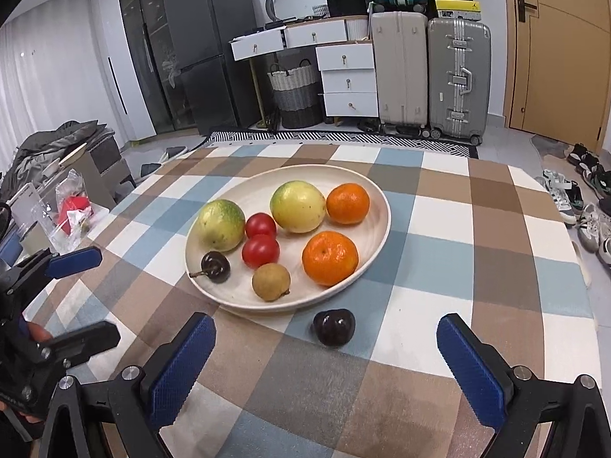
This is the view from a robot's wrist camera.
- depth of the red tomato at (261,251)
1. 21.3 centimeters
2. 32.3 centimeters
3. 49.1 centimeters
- 1
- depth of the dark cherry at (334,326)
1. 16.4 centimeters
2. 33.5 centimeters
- 1
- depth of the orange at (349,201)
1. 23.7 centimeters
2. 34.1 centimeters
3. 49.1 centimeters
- 1
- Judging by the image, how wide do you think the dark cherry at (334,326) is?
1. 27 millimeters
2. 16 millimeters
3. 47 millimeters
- 1
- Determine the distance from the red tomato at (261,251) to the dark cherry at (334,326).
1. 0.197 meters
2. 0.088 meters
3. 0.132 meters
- 2
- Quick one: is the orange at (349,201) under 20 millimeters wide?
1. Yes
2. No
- 2
